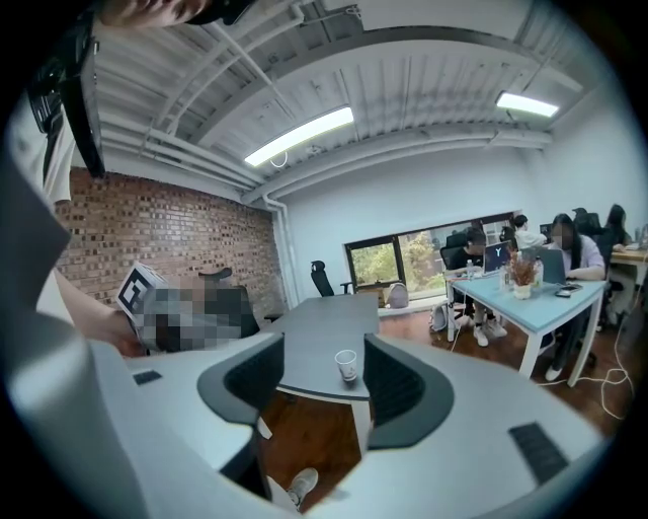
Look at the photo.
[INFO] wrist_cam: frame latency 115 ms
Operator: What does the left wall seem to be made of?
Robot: Brick
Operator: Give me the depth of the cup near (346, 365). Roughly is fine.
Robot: 0.4 m
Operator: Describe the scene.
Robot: This is a wide fisheye view of an office with tables, dark office chairs and a wooden floor. Several people sit around desks on the right, near a low window with greenery outside. Part of the image on the left is pixelated, and long lights hang from the white ceiling.
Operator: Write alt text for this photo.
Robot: Fisheye view of a shared office where people sit at desks under bright ceiling lights.
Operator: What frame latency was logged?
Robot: 115 ms
